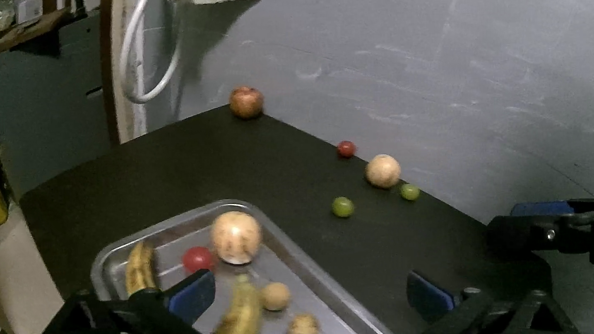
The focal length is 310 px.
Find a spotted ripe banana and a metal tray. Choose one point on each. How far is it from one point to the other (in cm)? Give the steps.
Spotted ripe banana: at (237, 330), depth ≈ 22.1 cm
Metal tray: at (350, 332), depth ≈ 27.1 cm
Difference in the image plane ≈ 9.7 cm
Depth difference = 27.1 − 22.1 = 5.0 cm
Straight-line distance = √(difference in the image plane² + depth difference²) = √(9.7² + 5.0²) = 10.9 cm
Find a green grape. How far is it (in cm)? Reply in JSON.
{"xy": [343, 207], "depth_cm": 38.8}
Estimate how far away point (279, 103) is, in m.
0.572
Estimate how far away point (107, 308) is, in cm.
7.7
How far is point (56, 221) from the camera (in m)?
0.281
